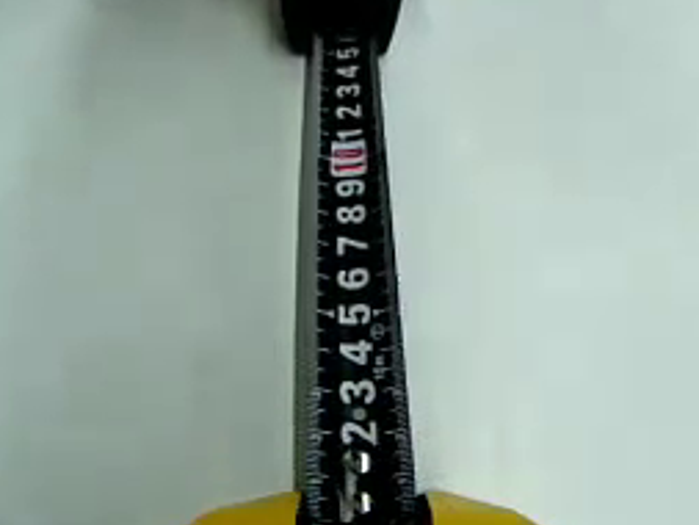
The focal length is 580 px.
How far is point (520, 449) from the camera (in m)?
0.136
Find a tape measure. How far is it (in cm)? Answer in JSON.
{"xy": [357, 473], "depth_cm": 11.9}
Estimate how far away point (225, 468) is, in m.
0.131
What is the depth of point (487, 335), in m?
0.153
